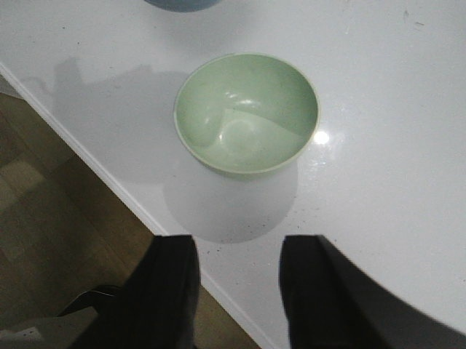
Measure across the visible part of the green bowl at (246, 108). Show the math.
Actual span: about 13.0 cm
Opposite edges: (175, 114), (317, 114)
Span in pixels = 317 - 175 = 142 px
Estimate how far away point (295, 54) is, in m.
0.46
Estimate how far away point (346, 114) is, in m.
0.41
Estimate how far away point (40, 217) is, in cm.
122.6
